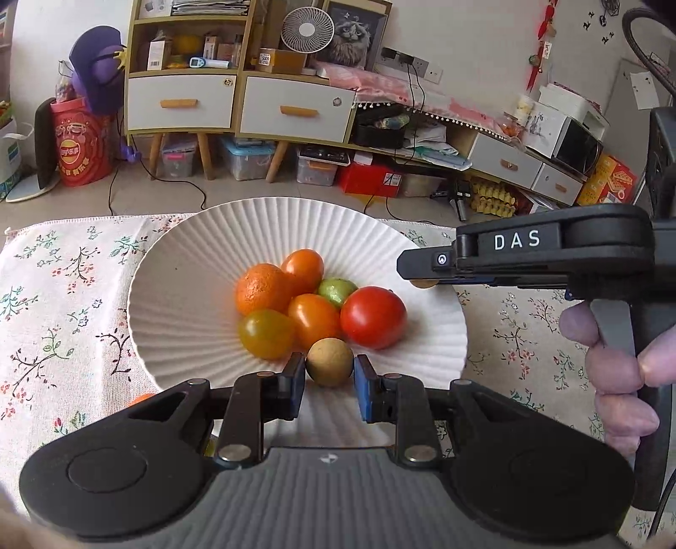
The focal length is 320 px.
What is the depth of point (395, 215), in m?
1.095
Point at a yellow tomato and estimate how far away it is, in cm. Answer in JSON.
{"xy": [267, 333], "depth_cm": 16.8}
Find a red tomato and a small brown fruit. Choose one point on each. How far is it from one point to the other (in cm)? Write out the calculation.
Red tomato: at (373, 316), depth ≈ 17.1 cm
Small brown fruit: at (328, 361), depth ≈ 15.2 cm
Difference in the image plane ≈ 3.2 cm
Depth difference = 17.1 - 15.2 = 1.9 cm
Total distance = √(difference in the image plane² + depth difference²) = √(3.2² + 1.9²) = 3.7 cm
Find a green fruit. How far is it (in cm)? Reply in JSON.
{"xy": [336, 290], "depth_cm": 20.2}
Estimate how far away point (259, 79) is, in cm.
78.3
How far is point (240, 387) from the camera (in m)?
0.099
